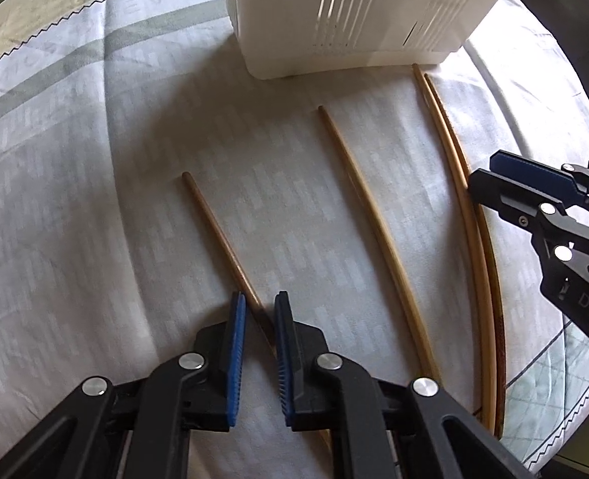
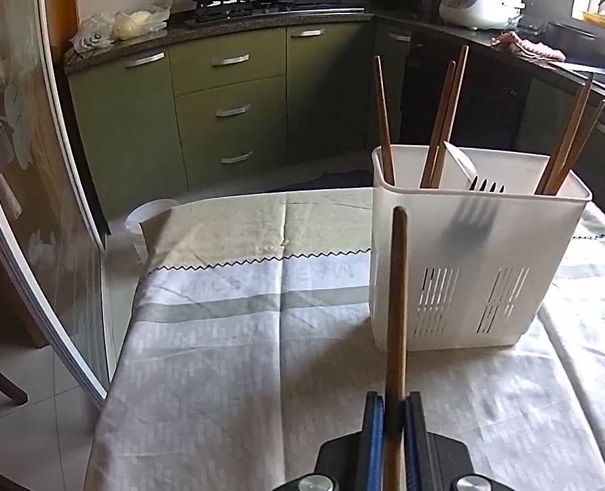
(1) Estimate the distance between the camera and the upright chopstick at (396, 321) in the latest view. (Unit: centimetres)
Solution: 13.1 cm
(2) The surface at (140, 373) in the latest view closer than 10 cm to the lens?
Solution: Nope
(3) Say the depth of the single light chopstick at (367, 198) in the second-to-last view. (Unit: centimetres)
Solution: 14.1 cm
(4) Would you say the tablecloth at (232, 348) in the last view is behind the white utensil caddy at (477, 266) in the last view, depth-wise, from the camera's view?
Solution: Yep
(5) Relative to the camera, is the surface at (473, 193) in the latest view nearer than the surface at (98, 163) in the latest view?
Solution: Yep
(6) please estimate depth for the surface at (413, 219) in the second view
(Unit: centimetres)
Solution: 24.3 cm
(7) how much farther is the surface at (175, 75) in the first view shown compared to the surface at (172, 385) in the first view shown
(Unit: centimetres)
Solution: 7.5 cm
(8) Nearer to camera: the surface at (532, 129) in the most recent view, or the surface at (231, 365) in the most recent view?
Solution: The surface at (231, 365) in the most recent view
